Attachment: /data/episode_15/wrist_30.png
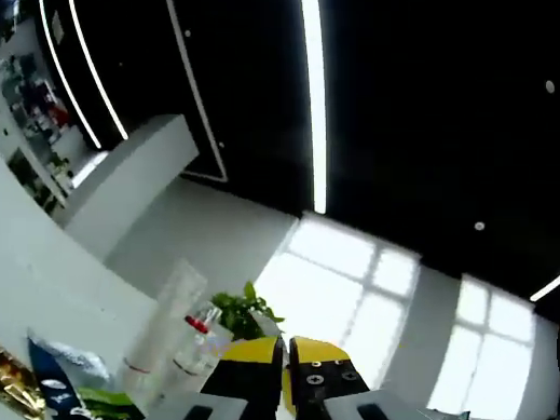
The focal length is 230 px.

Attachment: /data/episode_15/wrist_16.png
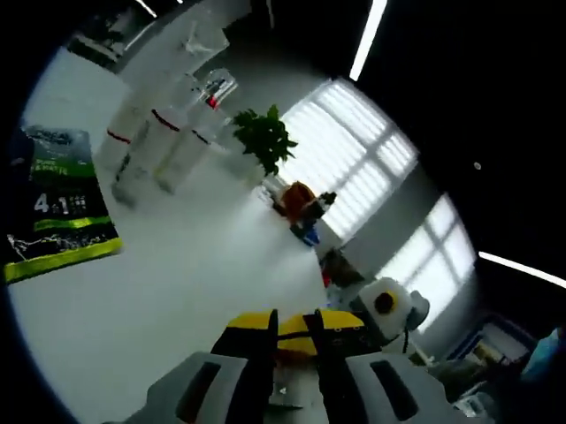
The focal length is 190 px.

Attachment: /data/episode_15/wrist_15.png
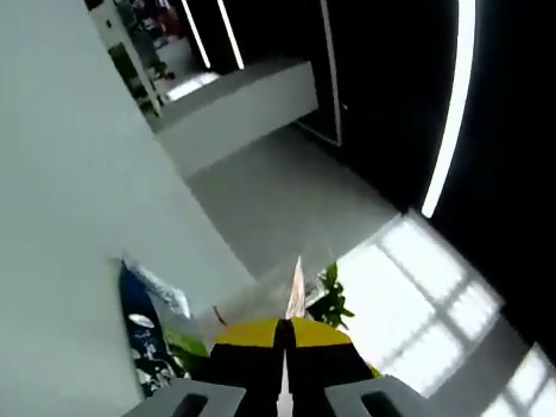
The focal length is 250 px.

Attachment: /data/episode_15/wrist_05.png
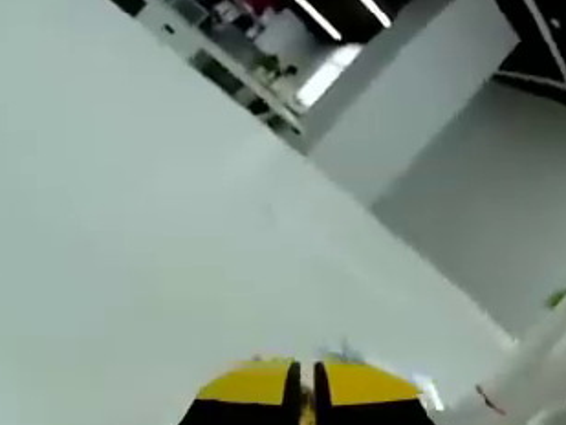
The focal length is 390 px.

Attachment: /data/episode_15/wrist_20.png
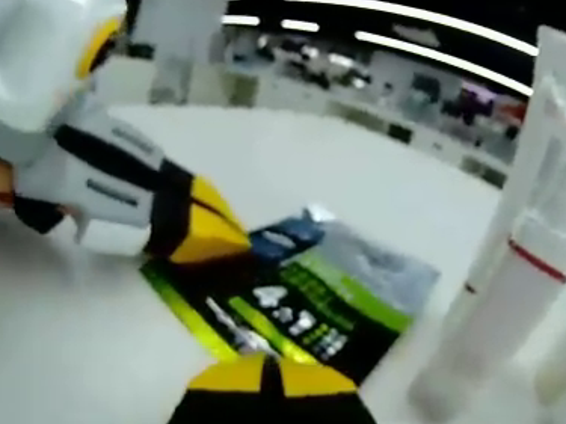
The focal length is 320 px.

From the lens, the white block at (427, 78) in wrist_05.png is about 265 centimeters away.
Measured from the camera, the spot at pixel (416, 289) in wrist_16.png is 219 centimeters away.
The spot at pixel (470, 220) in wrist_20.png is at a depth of 40 centimeters.
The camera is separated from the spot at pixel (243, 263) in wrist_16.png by 24 centimeters.
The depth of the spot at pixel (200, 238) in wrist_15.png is 62 centimeters.
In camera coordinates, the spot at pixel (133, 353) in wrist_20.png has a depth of 11 centimeters.
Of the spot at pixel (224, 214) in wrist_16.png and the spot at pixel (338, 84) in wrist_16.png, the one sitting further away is the spot at pixel (338, 84) in wrist_16.png.
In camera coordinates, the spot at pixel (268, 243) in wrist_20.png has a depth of 21 centimeters.
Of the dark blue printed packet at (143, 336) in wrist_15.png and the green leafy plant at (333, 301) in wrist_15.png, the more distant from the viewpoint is the green leafy plant.
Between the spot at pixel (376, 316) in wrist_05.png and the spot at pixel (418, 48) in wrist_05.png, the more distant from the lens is the spot at pixel (418, 48) in wrist_05.png.
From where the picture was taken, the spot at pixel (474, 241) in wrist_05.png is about 266 centimeters away.
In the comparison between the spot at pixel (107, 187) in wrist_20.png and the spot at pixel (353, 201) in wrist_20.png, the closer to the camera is the spot at pixel (107, 187) in wrist_20.png.
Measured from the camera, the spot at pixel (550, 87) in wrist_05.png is 276 centimeters away.
